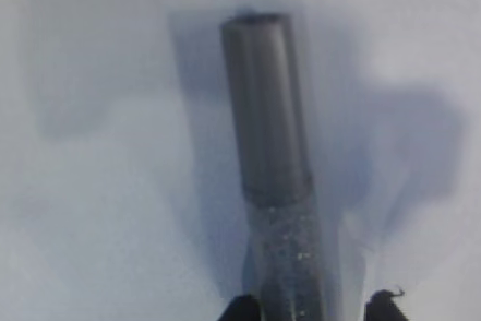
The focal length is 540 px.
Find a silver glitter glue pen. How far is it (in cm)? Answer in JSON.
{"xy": [256, 40], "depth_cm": 9.4}
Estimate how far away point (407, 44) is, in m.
0.105
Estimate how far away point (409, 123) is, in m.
0.112
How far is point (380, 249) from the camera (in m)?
0.125
